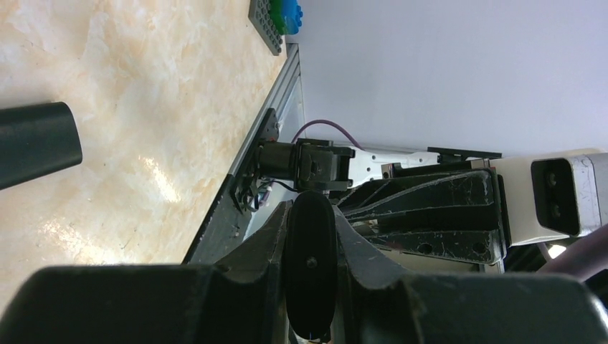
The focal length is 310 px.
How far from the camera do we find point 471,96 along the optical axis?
70.2 cm

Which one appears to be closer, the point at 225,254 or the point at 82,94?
the point at 82,94

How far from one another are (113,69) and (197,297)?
0.24 meters

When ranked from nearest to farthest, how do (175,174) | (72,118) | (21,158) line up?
(21,158)
(72,118)
(175,174)

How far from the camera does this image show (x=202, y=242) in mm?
380

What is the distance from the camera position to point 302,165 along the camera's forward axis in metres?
0.46

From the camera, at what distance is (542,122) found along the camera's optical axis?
0.71 metres

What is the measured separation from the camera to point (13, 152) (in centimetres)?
15.9

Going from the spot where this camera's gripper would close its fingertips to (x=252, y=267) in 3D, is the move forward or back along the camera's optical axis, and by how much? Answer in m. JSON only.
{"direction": "back", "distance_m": 0.072}

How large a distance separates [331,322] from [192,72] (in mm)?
298

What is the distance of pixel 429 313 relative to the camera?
0.04m

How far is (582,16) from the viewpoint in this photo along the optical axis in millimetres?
547

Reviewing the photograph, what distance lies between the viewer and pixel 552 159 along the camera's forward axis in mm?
172

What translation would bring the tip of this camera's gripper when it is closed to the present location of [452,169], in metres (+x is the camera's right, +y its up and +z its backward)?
(0.108, 0.021, -0.083)

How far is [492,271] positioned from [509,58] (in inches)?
23.08

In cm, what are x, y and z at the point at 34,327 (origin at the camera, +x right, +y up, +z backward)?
(-2.8, -1.6, -3.1)

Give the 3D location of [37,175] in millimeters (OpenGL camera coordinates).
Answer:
(-153, -2, -173)

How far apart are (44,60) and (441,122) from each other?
76.9 cm

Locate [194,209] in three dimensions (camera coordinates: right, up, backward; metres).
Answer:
(-0.132, -0.043, -0.358)

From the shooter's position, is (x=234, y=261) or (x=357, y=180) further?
(x=357, y=180)

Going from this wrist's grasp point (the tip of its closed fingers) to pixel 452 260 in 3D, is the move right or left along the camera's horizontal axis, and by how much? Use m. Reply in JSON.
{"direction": "right", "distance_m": 0.095}

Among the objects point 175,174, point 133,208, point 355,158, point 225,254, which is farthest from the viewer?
point 355,158

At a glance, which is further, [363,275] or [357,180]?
[357,180]

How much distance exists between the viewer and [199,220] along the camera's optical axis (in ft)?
1.22

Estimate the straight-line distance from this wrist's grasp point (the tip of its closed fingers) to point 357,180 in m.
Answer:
0.35

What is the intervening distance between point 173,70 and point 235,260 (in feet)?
0.86

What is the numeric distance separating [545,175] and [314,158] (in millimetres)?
308
